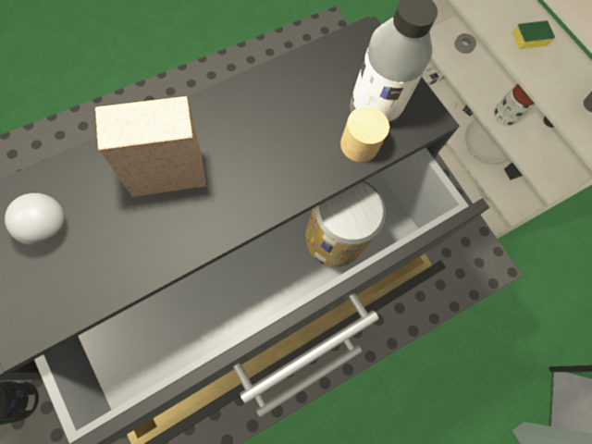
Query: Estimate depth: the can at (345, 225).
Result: About 0.459 meters
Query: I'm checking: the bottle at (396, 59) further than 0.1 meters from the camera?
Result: Yes
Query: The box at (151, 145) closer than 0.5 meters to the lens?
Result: Yes
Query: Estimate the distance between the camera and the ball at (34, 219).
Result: About 0.353 meters
